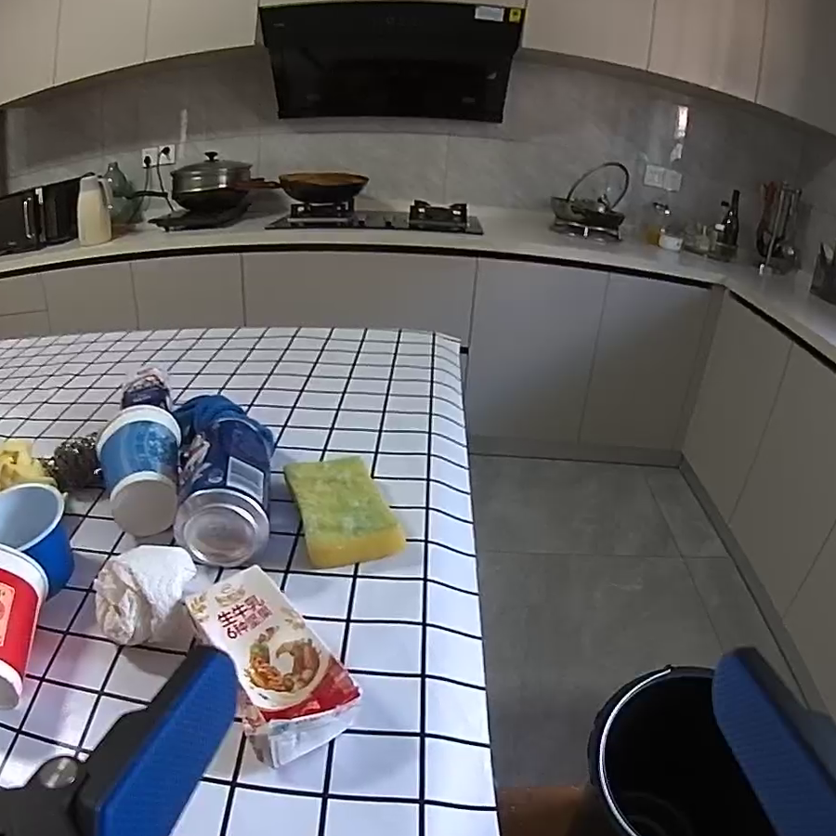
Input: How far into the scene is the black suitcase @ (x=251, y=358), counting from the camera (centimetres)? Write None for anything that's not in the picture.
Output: None
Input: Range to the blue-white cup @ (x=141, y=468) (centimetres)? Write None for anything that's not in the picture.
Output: 34.9
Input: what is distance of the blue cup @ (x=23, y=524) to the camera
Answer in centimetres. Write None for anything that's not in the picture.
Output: 32.0
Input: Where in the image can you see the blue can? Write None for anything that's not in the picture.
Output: (x=228, y=491)
